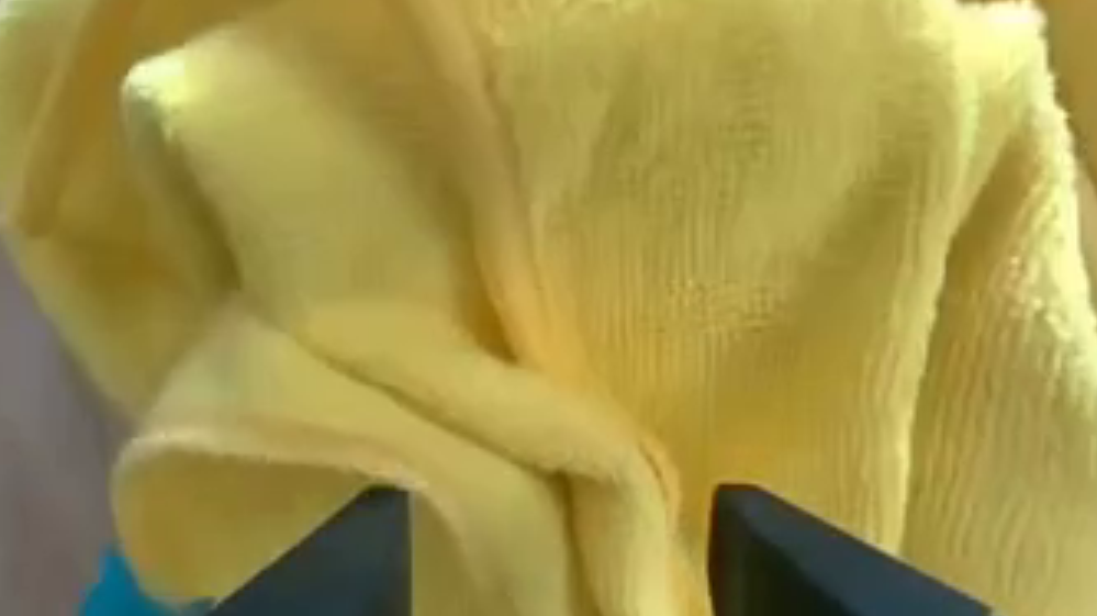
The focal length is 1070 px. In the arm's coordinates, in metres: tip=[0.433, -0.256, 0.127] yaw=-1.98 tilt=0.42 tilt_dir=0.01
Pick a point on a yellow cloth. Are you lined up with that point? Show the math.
Yellow cloth: pixel (555, 347)
Where the gripper would land: (587, 520)
Gap right in the image: about -0.003 m
Gap up in the image: about 0.019 m
Image right, in the arm's axes = (cos(yaw), sin(yaw)) = (cos(-1.98), sin(-1.98)) = (-0.398, -0.917)
Image up, in the arm's axes = (-sin(yaw), cos(yaw)) = (0.917, -0.398)
Move = gap right * image right + gap up * image up = -0.003 * (-0.398, -0.917) + 0.019 * (0.917, -0.398) = (0.019, -0.005) m
Goal = tip + move = (0.433, -0.256) + (0.019, -0.005) = (0.452, -0.261) m
Distance to move = sqrt(0.019^2 + (-0.005)^2) = 0.01965 m
Lined up (within 0.02 m)? 0.01965 < 0.02, so yes
